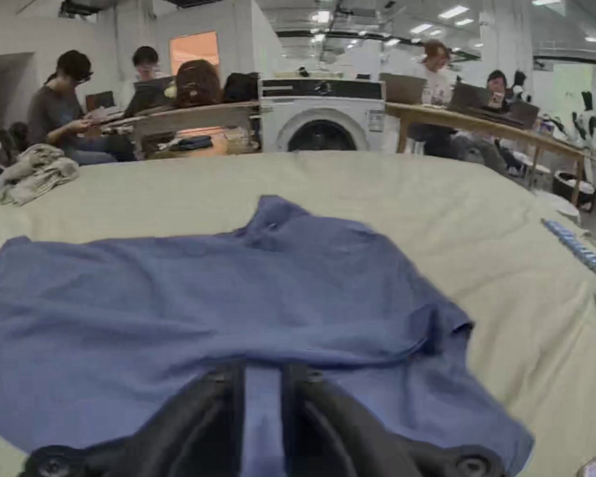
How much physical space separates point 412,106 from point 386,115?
15.8cm

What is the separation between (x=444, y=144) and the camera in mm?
1824

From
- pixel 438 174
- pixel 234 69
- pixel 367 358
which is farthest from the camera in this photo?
pixel 234 69

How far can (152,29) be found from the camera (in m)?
4.127

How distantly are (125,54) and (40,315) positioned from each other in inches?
250.66

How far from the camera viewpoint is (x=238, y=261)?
11.81 inches

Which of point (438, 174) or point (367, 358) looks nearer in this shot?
point (367, 358)

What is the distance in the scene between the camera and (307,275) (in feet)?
0.922

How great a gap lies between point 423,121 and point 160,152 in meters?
1.653

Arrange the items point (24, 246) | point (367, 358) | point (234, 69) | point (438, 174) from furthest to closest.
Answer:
point (234, 69) > point (438, 174) > point (24, 246) > point (367, 358)

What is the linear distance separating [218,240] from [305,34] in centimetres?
674.5

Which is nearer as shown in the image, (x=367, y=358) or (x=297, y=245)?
(x=367, y=358)

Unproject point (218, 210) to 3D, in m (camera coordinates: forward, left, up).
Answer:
(0.449, 0.136, 0.048)

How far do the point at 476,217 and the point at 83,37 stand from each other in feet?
20.845

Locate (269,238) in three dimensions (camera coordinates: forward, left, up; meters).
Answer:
(0.322, 0.033, 0.000)

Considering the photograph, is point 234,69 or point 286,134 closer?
point 286,134

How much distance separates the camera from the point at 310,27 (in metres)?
5.065

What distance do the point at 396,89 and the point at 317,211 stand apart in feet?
4.541

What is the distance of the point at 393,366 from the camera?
0.192m

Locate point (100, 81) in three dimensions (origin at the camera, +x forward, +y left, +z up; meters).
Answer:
(3.767, 3.765, 3.173)

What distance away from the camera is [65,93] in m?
1.077

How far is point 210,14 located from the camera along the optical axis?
13.911 ft

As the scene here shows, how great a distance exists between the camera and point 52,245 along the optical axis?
0.310 metres
